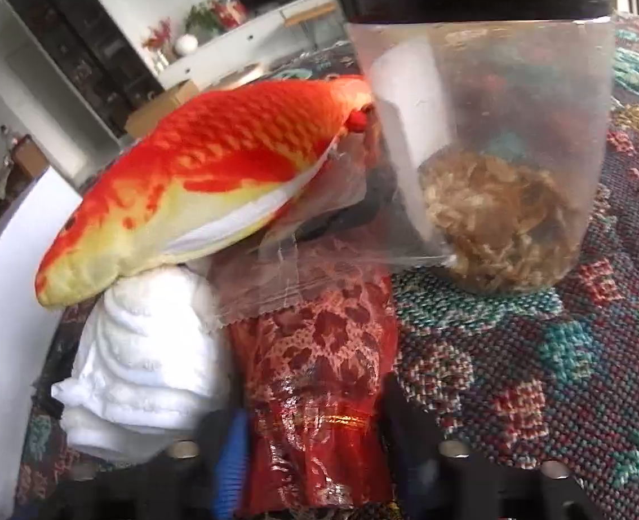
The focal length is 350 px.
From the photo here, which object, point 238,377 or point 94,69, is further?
point 94,69

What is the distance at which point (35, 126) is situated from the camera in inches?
109.85

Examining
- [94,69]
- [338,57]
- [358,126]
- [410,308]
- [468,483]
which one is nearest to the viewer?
[468,483]

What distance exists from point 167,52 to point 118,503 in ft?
10.473

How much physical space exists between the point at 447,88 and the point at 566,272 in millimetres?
92

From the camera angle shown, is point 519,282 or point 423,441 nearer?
point 423,441

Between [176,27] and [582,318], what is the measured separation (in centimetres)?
317.0

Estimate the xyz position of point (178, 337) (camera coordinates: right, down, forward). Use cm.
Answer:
(-4.7, 2.5, 10.9)

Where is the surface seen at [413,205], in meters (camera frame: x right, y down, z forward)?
(0.034, -0.020, 0.122)

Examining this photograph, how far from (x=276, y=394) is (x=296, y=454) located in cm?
1.8

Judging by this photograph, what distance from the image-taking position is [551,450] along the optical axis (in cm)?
8.2

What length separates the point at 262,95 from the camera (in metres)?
0.142

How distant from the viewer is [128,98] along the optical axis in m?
2.587

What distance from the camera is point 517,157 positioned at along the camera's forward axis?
8.4 cm

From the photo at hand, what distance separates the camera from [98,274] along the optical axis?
10.9 centimetres

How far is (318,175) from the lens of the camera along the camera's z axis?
0.142 metres

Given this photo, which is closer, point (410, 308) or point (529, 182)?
point (529, 182)

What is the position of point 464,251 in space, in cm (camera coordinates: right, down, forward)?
(5.4, -0.4, 12.4)

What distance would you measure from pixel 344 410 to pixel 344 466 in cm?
1.6

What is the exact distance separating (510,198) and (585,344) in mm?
61

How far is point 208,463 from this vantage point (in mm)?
68

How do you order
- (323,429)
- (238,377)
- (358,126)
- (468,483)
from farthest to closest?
1. (358,126)
2. (238,377)
3. (323,429)
4. (468,483)

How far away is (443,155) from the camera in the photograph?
0.310 feet
